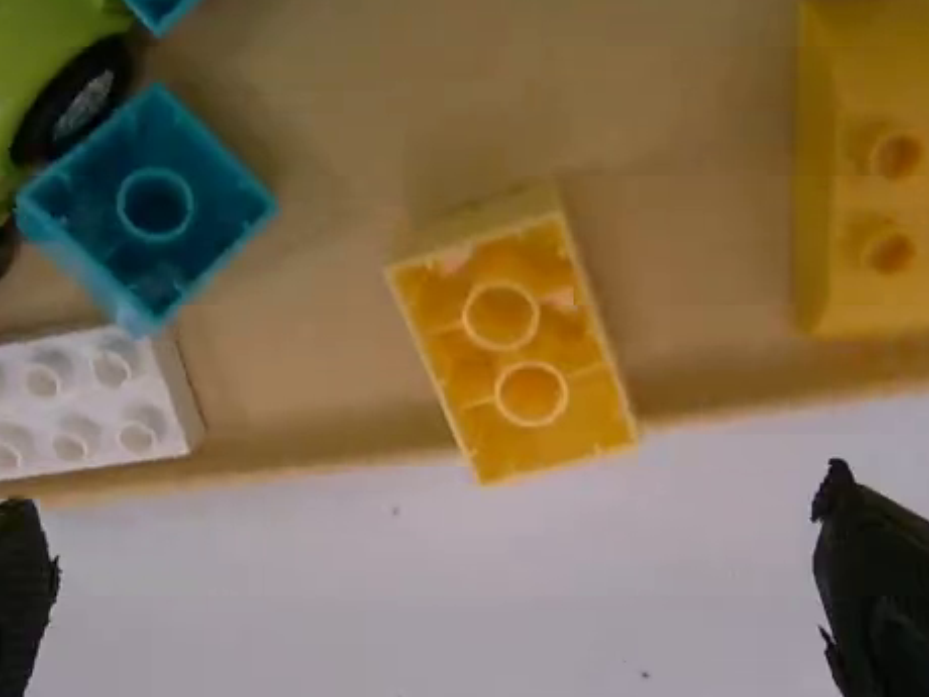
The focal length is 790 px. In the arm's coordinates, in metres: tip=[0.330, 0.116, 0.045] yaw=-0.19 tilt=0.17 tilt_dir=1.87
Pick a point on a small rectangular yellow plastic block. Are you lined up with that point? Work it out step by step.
Small rectangular yellow plastic block: pixel (513, 346)
Where the gripper would land: (455, 356)
Gap right in the image ≈ 0.010 m
Gap up in the image ≈ 0.004 m
Image right, in the arm's axes = (cos(yaw), sin(yaw)) = (cos(-0.19), sin(-0.19)) = (0.982, -0.189)
Image up, in the arm's axes = (-sin(yaw), cos(yaw)) = (0.189, 0.982)
Move = gap right × image right + gap up × image up = 0.010 × (0.982, -0.189) + 0.004 × (0.189, 0.982) = (0.011, 0.002) m
Goal = tip + move = (0.330, 0.116) + (0.011, 0.002) = (0.341, 0.118) m
Distance to move = √(0.011² + 0.002²) = 0.011 m
Lined up (within 0.02 m)? 0.011 < 0.02, so yes
